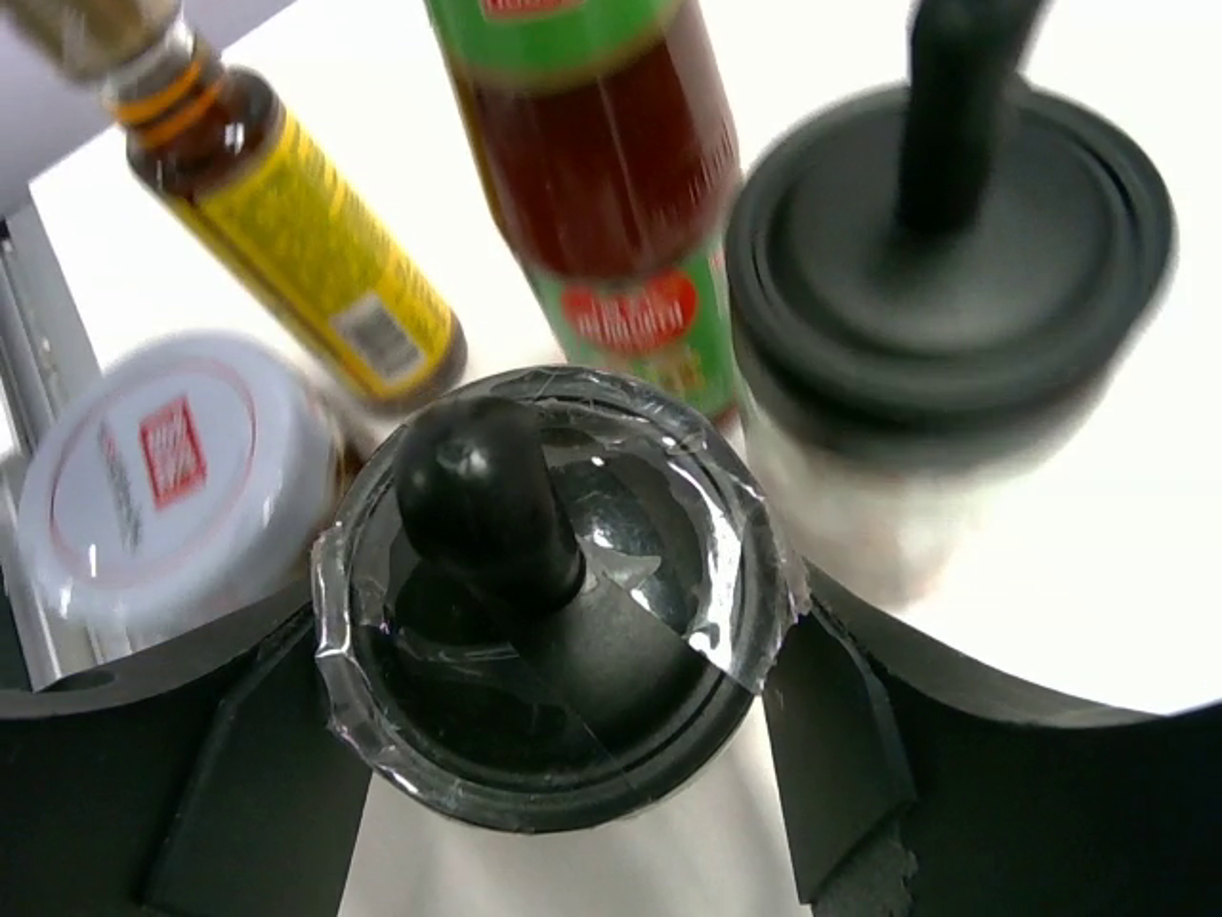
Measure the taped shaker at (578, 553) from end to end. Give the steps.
Physical span ≈ 6.1 cm
Edge pixels: (422, 800), (675, 402)
Apparent span = sqrt((675 - 422)^2 + (800 - 402)^2) = 472 px
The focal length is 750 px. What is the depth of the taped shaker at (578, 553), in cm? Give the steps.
Depth = focal length * physical span / apparent span = 750 * 6.1 / 472 = 9.7 cm
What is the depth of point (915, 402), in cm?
9.7
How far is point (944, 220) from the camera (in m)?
0.10
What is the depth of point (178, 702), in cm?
7.2
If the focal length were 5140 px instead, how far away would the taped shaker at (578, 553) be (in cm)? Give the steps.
Depth = focal length * physical span / apparent span = 5140 * 6.1 / 472 = 66.4 cm
